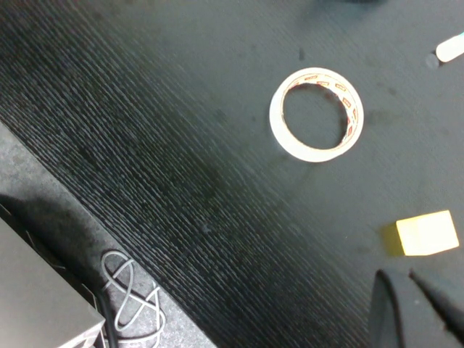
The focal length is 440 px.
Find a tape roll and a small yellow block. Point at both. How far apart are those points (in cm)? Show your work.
Tape roll: pixel (317, 114), depth ≈ 47.2 cm
Small yellow block: pixel (428, 234), depth ≈ 43.5 cm
Difference in the image plane ≈ 16.0 cm
Depth difference = 47.2 − 43.5 = 3.7 cm
Distance = √(difference in the image plane² + depth difference²) = √(16.0² + 3.7²) = 16.4 cm
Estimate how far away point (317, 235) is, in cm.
44.8
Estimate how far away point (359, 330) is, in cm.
44.0
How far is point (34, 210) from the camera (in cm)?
112.2
